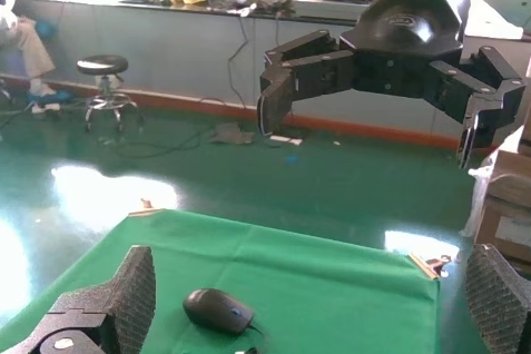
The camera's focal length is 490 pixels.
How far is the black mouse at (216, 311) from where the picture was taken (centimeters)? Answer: 65.2 cm
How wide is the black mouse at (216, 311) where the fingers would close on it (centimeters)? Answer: 5.2 cm
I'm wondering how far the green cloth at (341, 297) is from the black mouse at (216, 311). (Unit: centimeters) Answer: 19.3 cm
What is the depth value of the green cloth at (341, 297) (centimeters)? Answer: 72.9 cm
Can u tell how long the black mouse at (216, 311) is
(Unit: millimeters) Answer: 97 mm
